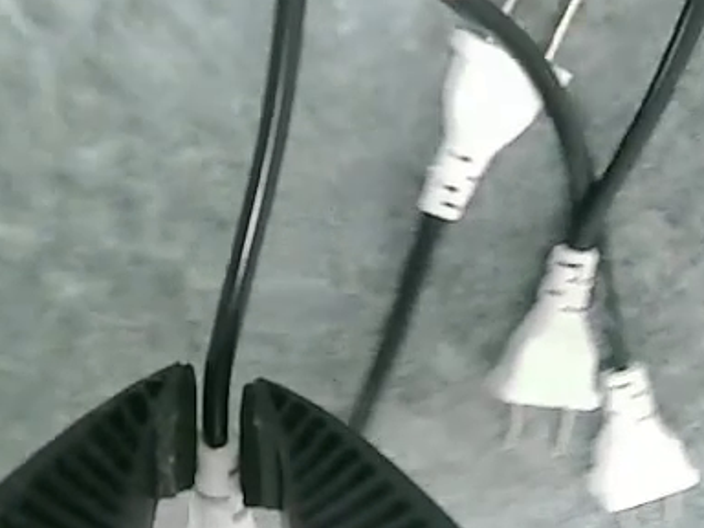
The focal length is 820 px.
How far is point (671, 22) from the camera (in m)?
0.19
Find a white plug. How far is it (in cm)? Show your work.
Position in the image: (547, 369)
Edge pixels: (508, 343), (594, 342)
Apparent size = √((594 − 508)² + (343 − 342)²) = 86 px
Physical size ≈ 2.2 cm
Distance = focal length × physical size / apparent size = 820 × 2.2 / 86 = 21.0 cm
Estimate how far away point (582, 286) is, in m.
0.21
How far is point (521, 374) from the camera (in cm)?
21.3
